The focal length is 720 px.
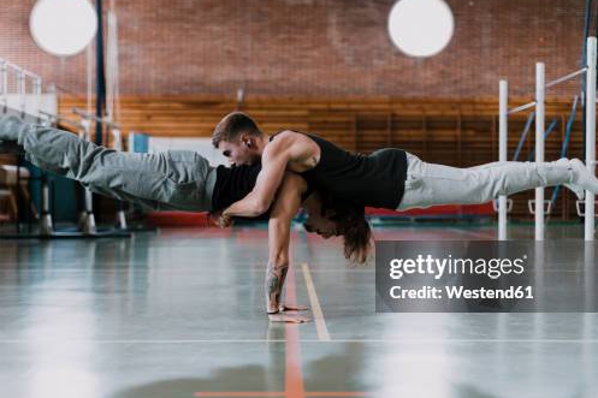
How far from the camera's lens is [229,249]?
7.01 metres

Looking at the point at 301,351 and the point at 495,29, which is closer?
the point at 301,351

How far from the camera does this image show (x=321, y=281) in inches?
172

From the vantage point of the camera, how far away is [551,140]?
1401 cm

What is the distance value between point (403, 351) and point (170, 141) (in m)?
11.8

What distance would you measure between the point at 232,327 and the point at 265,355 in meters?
0.52

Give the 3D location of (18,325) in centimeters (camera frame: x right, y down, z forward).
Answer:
(-110, 49, 283)

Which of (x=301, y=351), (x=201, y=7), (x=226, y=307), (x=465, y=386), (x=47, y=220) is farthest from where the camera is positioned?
(x=201, y=7)

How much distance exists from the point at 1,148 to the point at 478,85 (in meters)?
12.2

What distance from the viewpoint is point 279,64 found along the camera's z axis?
550 inches

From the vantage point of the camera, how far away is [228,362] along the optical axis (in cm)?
220

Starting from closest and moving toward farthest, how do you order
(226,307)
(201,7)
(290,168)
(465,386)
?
(465,386) < (290,168) < (226,307) < (201,7)

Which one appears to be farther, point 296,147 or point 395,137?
point 395,137

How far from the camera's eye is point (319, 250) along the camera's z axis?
691 centimetres

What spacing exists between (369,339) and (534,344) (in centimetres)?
56

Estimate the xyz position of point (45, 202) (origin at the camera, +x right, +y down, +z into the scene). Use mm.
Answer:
(-2923, 41, 8316)

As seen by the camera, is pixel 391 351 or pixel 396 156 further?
pixel 396 156

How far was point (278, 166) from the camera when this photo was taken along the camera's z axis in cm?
267

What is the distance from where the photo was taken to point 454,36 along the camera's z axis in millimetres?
13932

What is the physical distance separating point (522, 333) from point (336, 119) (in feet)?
37.7

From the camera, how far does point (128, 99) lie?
544 inches

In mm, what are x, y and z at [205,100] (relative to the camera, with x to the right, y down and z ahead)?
(-1810, -1904, 13876)

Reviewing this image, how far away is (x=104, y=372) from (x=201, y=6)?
41.6ft
